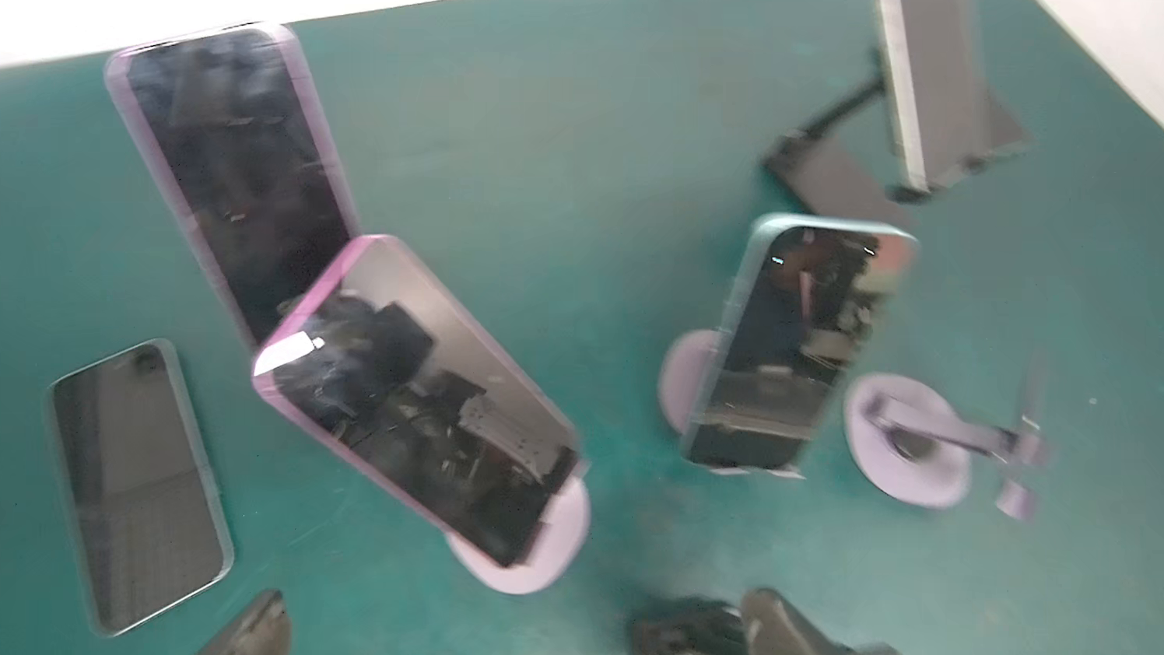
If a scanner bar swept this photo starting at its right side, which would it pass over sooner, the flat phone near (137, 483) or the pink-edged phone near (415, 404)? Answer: the pink-edged phone
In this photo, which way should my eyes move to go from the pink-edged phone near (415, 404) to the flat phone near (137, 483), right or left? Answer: left
